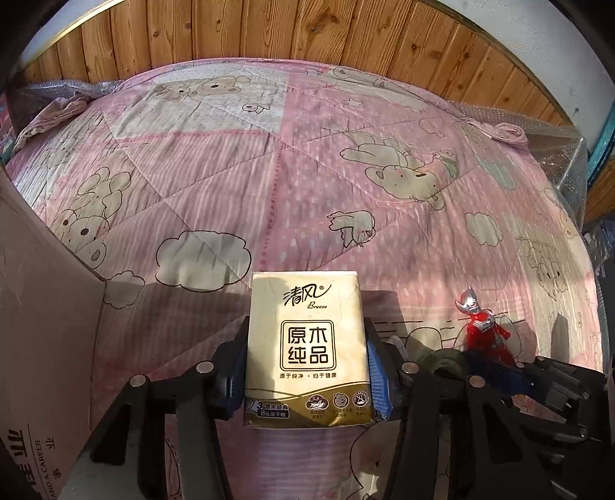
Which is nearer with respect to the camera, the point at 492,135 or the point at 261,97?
the point at 261,97

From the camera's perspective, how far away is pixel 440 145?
265mm

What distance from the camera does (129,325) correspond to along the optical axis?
110mm

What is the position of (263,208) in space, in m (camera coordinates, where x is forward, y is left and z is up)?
(0.163, 0.031, 0.037)

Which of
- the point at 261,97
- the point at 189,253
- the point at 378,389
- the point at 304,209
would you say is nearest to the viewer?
the point at 378,389

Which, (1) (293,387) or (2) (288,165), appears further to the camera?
(2) (288,165)

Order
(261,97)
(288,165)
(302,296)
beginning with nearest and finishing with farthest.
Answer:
(302,296) → (288,165) → (261,97)

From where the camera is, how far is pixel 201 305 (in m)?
0.125

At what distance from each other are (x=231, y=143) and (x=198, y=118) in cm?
7.6

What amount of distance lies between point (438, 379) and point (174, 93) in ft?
1.391

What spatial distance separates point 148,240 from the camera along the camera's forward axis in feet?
0.453

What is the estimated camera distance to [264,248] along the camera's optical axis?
0.148 m

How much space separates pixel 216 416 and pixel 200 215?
0.432ft

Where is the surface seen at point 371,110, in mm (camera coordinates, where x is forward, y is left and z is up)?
(274, -90, 209)

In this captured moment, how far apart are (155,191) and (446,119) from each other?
47.9 centimetres

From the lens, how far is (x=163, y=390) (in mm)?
64

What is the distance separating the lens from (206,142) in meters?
0.192

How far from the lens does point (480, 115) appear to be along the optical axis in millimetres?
356

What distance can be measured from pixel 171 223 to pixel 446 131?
1.333 feet

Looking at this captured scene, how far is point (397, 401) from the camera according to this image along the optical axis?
0.064 metres

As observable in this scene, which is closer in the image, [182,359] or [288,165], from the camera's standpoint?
[182,359]

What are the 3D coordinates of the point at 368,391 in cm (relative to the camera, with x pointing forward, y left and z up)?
(8.4, -2.5, -5.4)

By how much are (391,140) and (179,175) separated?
230 millimetres
